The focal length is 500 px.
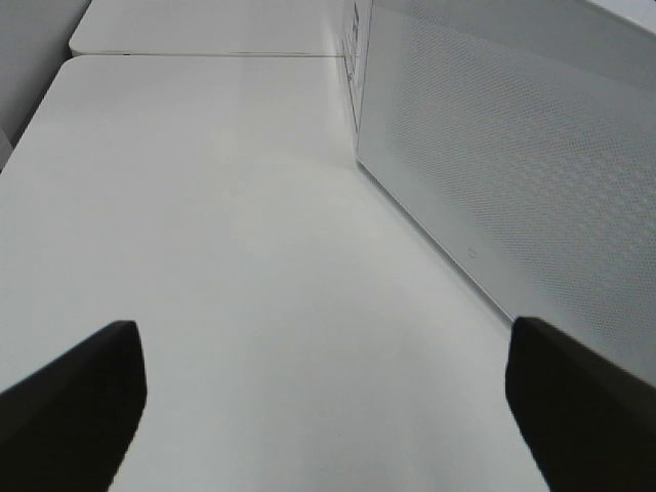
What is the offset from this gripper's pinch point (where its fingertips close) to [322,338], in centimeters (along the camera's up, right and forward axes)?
(-5.9, -0.3, 27.8)

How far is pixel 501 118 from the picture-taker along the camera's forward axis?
1.118 ft

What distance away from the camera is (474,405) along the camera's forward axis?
1.195 ft

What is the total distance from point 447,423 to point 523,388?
0.27 metres

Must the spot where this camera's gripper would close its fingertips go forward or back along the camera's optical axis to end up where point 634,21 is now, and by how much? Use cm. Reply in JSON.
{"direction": "forward", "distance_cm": 12.5}

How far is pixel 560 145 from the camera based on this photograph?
0.31 metres

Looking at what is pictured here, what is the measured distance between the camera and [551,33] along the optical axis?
0.941ft

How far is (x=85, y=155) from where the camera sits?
0.55m

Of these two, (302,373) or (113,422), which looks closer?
(113,422)

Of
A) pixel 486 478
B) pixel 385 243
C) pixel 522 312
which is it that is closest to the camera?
pixel 486 478

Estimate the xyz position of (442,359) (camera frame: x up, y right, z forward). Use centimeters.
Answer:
(-10.4, 8.9, 38.9)

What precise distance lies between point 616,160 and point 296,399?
0.837ft

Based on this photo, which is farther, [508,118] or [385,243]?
[385,243]

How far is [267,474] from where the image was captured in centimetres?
32.9

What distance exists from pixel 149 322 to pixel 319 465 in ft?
0.57

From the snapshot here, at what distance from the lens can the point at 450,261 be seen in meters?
0.46

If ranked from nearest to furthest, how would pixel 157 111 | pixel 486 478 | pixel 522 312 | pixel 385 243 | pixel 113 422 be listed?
pixel 113 422
pixel 486 478
pixel 522 312
pixel 385 243
pixel 157 111

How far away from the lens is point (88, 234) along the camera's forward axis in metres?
0.47

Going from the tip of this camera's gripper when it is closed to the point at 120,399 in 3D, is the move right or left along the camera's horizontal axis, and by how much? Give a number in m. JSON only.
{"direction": "left", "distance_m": 0.043}

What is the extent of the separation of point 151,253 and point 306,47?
1.294ft

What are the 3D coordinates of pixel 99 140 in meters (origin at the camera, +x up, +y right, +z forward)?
(0.092, -0.250, 0.565)

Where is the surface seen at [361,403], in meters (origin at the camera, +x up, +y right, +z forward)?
(-0.128, 0.025, 0.363)

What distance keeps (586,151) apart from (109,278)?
0.38 m

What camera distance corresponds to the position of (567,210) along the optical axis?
31.9cm

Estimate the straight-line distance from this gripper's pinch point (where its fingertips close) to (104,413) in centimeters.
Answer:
4.8

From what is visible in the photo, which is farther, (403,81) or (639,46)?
(403,81)

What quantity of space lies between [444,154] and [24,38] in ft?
1.75
